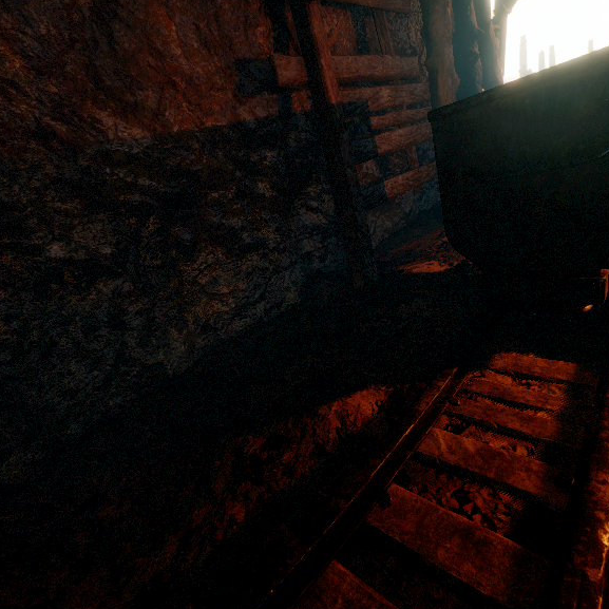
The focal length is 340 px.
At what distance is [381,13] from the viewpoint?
13.6ft

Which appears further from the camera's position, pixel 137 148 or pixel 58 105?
pixel 137 148

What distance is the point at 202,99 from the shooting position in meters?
2.98

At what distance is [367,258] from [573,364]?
2.24 metres

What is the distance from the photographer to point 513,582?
39.5 inches

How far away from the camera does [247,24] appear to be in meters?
3.13

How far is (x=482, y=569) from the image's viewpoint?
41.4 inches

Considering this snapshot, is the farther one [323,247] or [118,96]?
[323,247]

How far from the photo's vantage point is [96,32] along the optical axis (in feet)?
8.16

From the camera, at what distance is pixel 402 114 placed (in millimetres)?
4483

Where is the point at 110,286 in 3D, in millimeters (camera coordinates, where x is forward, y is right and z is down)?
(2718, -1571, -139)

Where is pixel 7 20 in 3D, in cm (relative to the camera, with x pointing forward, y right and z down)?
(215, -185, -176)

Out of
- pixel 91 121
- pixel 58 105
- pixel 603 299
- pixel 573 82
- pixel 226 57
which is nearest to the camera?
pixel 573 82

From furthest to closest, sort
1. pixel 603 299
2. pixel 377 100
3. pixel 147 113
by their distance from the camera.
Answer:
pixel 377 100, pixel 147 113, pixel 603 299

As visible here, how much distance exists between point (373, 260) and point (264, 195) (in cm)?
140

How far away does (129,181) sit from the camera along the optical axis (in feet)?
9.26

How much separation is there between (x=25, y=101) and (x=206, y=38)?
1.52 metres

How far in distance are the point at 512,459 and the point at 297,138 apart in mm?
3699

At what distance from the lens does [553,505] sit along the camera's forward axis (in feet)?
3.95

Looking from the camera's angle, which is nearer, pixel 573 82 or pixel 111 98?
pixel 573 82

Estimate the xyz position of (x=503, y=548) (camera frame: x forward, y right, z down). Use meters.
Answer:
(1.10, 0.66, 0.81)

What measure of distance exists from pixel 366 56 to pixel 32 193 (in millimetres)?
3589

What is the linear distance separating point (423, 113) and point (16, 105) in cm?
462
